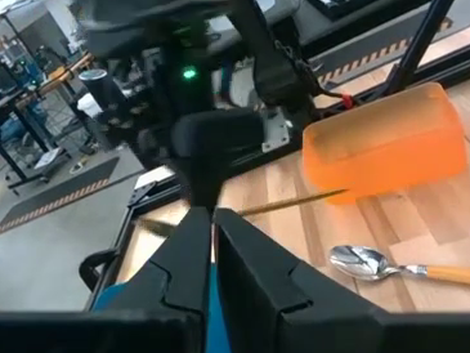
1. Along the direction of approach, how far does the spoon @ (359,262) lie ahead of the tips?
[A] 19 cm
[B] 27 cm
B
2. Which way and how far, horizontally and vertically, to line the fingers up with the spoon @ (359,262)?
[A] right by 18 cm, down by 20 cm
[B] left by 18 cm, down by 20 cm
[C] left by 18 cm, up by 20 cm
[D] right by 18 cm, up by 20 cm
A
